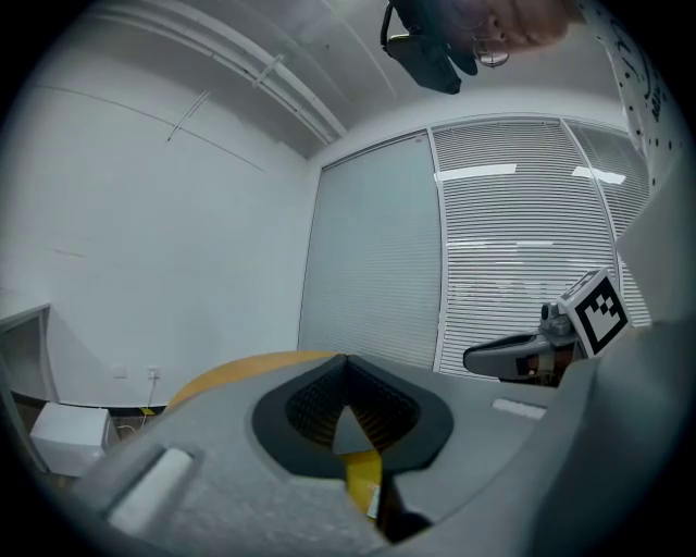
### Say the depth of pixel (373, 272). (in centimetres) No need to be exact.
107 cm.

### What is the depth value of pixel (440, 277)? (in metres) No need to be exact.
0.83 m.

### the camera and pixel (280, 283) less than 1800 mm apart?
Yes.

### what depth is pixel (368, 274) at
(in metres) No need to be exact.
1.09 m.

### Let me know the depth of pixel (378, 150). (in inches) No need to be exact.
47 in.

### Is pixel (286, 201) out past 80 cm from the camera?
Yes.

